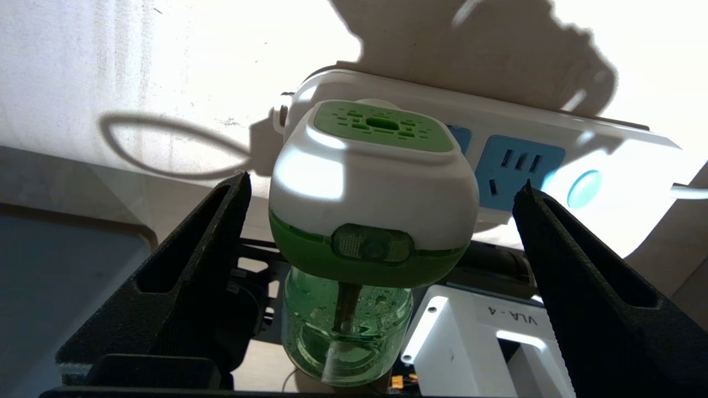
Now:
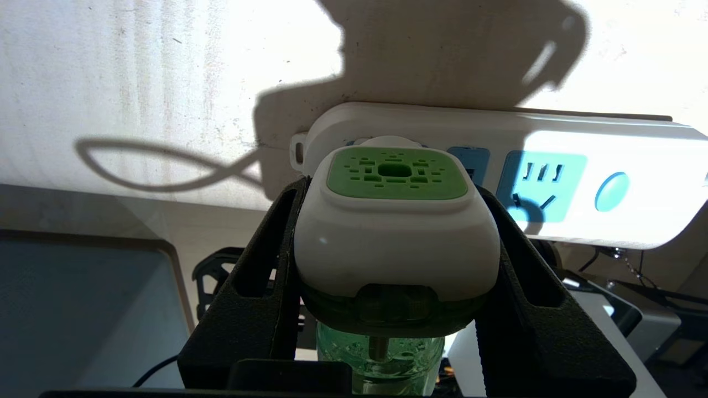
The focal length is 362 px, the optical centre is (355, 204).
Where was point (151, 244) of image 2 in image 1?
[133, 228]
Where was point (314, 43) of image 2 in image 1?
[292, 28]
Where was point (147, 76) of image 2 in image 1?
[126, 43]
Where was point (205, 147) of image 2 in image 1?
[180, 119]
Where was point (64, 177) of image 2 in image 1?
[34, 137]
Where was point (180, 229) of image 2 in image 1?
[163, 216]
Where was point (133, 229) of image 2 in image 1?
[115, 212]
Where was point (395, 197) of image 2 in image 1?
moved
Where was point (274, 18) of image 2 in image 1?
out of view
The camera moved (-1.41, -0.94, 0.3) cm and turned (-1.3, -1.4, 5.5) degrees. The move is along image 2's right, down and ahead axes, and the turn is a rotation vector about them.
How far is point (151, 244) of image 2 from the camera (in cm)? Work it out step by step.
In image 1: (133, 228)
Lens distortion: small
Without the rotation = (133, 228) rotated by (1.3, 1.4, -5.5) degrees = (148, 240)
Parallax in y = 240 - 244 = -4 px, too small to triangulate
Depth by eye ≈ 120.8 cm
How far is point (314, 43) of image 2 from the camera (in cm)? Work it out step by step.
In image 1: (292, 28)
Lens distortion: small
Without the rotation = (292, 28) rotated by (1.3, 1.4, -5.5) degrees = (283, 25)
Parallax in x = 283 - 314 = -31 px
Pixels from centre = 283 - 355 = -72 px
Depth = (focal length * move right - pixels from centre * move ahead) / parallax = (362 * (-1.41) - (-72) * 0.3) / (-31) = (-510.42 - (-21.6)) / (-31) = -488.82 / (-31) = 15.8 cm
